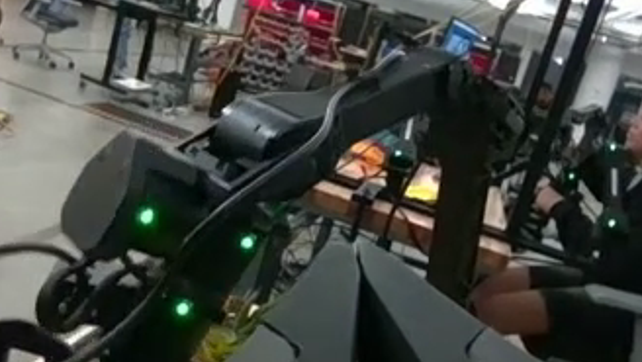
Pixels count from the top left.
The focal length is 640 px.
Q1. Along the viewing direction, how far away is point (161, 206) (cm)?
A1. 39.9 cm

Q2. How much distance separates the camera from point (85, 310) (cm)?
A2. 42.3 cm

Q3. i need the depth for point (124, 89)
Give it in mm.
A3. 5419 mm

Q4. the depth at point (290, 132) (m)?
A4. 0.426 m

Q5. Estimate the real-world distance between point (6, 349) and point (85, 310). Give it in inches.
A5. 10.8 in

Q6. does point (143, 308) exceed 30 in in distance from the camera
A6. No

